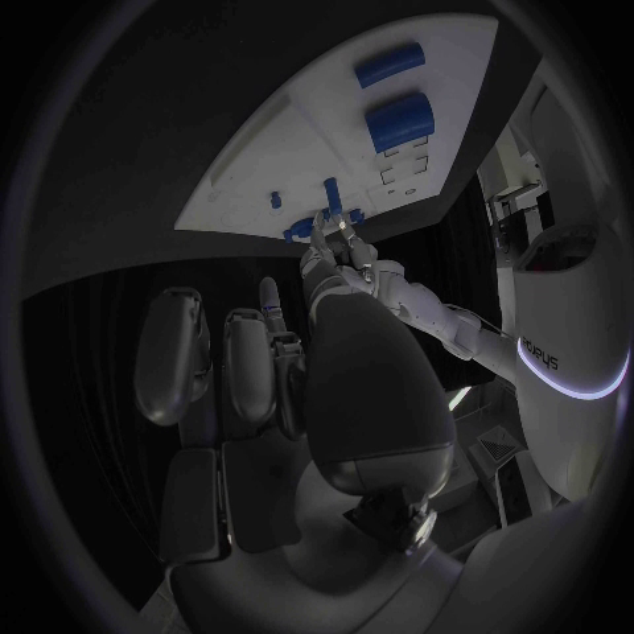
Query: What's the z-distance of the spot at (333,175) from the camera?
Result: approximately 19.4 centimetres
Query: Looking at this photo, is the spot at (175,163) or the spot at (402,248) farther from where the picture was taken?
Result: the spot at (402,248)
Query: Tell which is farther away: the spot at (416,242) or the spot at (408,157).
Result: the spot at (416,242)
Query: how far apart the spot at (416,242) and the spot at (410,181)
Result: approximately 116.1 centimetres
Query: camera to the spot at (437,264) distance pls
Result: approximately 115.5 centimetres
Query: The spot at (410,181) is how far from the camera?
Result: approximately 24.9 centimetres
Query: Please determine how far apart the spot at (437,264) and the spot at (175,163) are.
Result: approximately 153.1 centimetres
